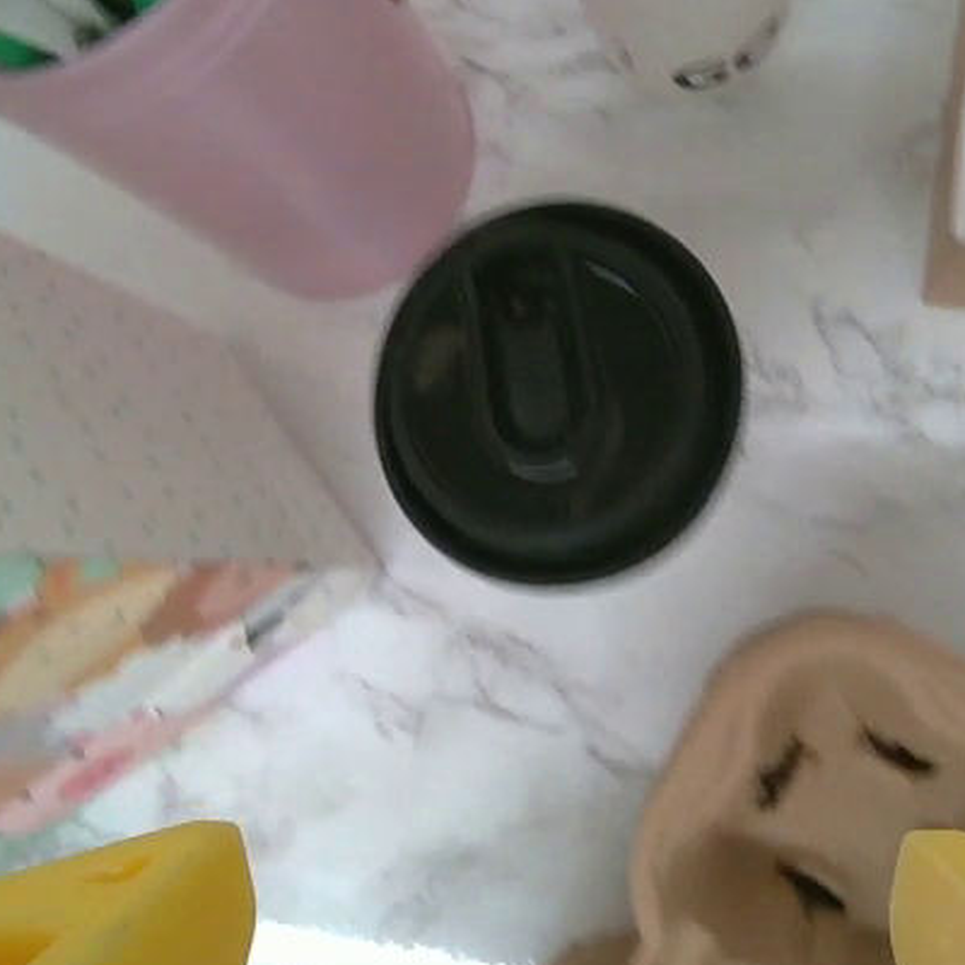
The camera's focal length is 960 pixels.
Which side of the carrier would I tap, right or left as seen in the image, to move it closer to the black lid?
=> Right
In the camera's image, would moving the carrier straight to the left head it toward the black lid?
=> Yes
